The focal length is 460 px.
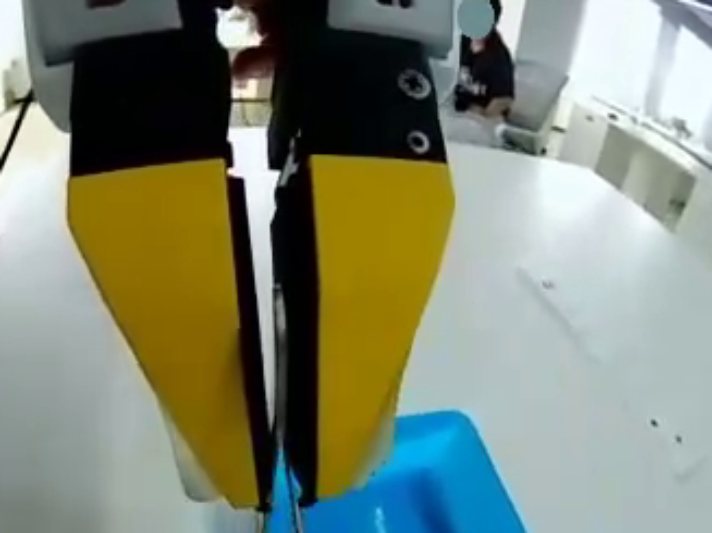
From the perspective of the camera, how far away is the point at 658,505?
266 mm

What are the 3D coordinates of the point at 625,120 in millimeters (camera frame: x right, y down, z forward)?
(1952, -1102, 2790)

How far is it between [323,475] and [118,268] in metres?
0.038

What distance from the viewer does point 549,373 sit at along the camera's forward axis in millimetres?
370

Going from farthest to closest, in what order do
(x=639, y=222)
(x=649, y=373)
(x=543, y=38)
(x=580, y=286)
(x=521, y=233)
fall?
(x=543, y=38) → (x=639, y=222) → (x=521, y=233) → (x=580, y=286) → (x=649, y=373)

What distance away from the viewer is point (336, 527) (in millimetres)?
219

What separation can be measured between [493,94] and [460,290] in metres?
1.886

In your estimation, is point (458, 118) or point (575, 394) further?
point (458, 118)

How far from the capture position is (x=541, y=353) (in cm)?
39.2

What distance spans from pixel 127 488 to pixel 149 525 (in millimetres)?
27

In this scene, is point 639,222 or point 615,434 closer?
point 615,434

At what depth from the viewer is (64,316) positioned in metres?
0.314

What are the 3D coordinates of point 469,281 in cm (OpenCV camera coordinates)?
(11.7, 1.3, 46.6)

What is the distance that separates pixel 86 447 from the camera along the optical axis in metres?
0.226

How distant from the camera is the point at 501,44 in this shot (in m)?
1.946

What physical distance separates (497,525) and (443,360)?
0.169 metres

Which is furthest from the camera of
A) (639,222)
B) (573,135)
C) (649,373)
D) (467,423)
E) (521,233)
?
(573,135)

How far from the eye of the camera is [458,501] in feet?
0.746

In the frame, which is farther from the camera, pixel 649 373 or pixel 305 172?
pixel 649 373

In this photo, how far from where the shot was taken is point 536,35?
353.5cm

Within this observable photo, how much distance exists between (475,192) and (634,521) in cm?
53.1

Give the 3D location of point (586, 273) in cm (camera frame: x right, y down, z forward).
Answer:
(30.4, -0.2, 55.2)

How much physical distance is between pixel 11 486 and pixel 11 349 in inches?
4.93
